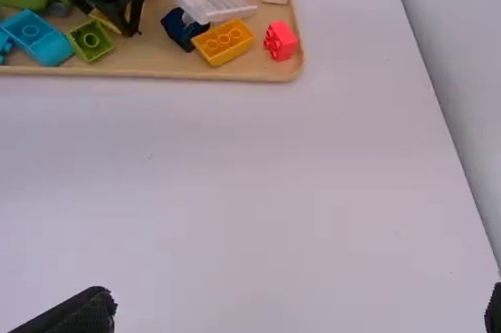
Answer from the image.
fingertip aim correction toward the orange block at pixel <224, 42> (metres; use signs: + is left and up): 0.084, 0.005
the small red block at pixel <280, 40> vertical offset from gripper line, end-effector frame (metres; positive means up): 0.004
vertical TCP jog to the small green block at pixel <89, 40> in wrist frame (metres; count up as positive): 0.013
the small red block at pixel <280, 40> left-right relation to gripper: left
